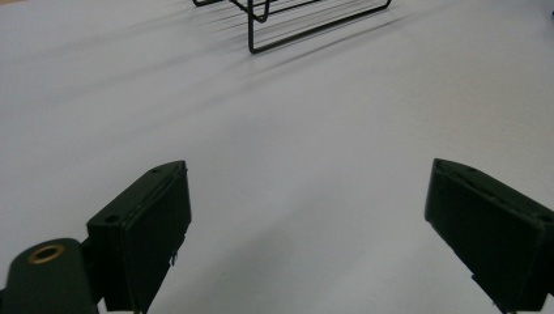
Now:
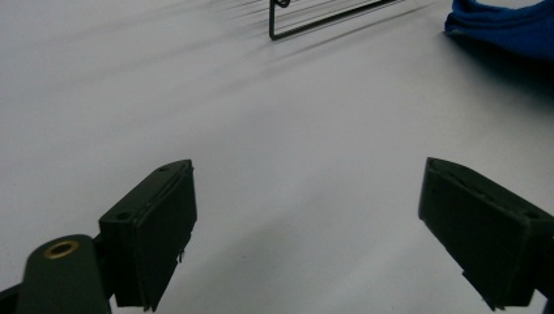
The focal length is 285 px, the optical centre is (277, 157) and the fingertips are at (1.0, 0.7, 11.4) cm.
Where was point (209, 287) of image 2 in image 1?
[203, 298]
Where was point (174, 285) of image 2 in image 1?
[168, 296]
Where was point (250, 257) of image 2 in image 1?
[243, 267]
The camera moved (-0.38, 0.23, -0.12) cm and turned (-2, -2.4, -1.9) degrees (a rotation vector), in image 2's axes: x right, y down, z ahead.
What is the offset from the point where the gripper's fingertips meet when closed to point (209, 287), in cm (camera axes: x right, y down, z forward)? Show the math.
Match in image 1: (203, 298)
Lens distortion: small
Without the rotation = (203, 298) rotated by (2, 2.4, 1.9) degrees = (212, 282)
Shift in y = 282 - 287 = -5 px, too small to triangulate
Depth by eye ≈ 13.0 cm
Right of the camera = (x - centre x) × depth / focal length = (209 - 277) × 13.0 / 285 = -3.1 cm
Down from the camera = (y - centre y) × depth / focal length = (287 - 157) × 13.0 / 285 = 5.9 cm
From the fingertips = (right, down, depth) - fingertips = (-3.1, 5.9, 13.0) - (1.0, 0.7, 11.4) = (-4.1, 5.2, 1.6) cm
Between the fingers? no
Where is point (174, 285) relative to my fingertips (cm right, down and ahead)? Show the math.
Match in image 1: (168, 296)
Lens distortion: small
Without the rotation = (168, 296) rotated by (2, 2.4, 1.9) degrees = (179, 279)
Shift in y = 279 - 285 = -6 px, too small to triangulate
Depth by eye ≈ 13.0 cm
Right of the camera = (x - centre x) × depth / focal length = (174 - 277) × 13.0 / 285 = -4.7 cm
Down from the camera = (y - centre y) × depth / focal length = (285 - 157) × 13.0 / 285 = 5.8 cm
From the fingertips = (right, down, depth) - fingertips = (-4.7, 5.8, 13.0) - (1.0, 0.7, 11.4) = (-5.7, 5.1, 1.6) cm
Between the fingers? no
